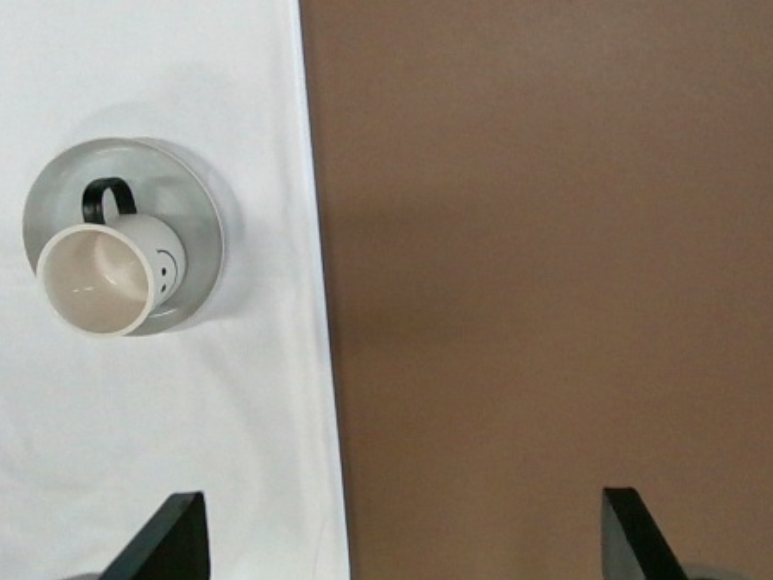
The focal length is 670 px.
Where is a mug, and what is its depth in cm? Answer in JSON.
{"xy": [113, 271], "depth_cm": 62.2}
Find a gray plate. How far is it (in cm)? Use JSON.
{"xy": [166, 187], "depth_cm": 60.8}
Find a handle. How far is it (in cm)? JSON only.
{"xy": [106, 185], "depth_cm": 55.7}
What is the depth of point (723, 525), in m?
0.669
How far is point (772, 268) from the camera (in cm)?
61.3
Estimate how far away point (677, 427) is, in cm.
64.8
